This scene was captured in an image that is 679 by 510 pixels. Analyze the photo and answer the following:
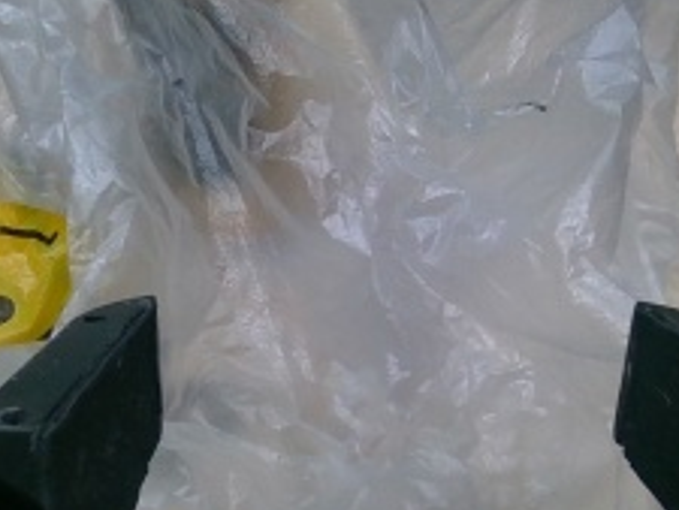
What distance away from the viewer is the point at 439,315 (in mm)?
224

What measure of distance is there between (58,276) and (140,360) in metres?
0.143

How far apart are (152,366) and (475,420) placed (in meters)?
0.137

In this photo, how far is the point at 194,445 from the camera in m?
0.193

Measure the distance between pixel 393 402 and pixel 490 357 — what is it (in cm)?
3.6

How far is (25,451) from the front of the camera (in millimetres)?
61

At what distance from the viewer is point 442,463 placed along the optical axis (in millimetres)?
196

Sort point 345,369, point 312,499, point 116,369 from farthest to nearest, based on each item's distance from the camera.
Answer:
point 345,369 > point 312,499 > point 116,369

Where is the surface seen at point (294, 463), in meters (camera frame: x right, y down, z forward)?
(-0.014, 0.063, 0.196)

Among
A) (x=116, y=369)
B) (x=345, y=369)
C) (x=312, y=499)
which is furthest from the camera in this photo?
(x=345, y=369)

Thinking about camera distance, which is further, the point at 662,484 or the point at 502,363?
the point at 502,363

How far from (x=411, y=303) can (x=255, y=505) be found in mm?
85

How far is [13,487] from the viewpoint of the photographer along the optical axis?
6.2cm

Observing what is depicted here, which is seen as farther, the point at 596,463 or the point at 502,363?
the point at 502,363

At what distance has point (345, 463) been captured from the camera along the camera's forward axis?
0.195 meters

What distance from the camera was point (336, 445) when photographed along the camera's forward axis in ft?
0.655

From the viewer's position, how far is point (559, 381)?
21.2 centimetres

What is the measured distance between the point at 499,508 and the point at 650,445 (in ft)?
0.367

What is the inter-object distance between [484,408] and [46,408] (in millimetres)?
165

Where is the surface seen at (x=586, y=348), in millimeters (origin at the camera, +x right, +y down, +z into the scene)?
(82, 31, 218)

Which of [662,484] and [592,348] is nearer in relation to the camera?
[662,484]

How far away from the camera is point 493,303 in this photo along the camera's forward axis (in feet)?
0.743

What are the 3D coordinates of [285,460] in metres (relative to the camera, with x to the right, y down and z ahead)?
(-0.017, 0.062, 0.196)
